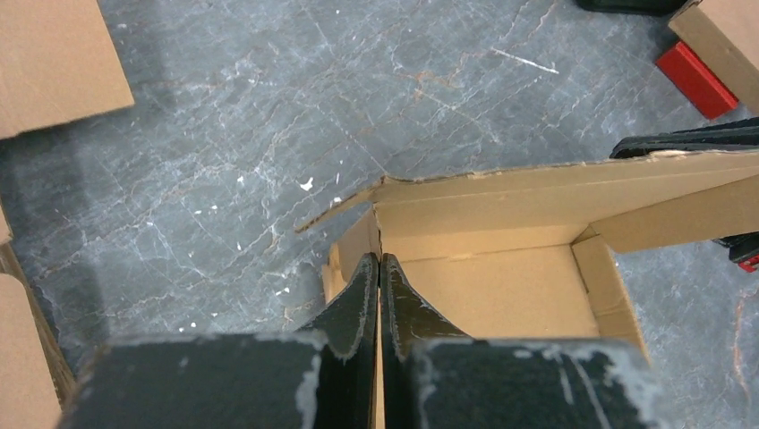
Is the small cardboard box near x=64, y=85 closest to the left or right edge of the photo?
left
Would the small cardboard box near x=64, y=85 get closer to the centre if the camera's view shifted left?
yes
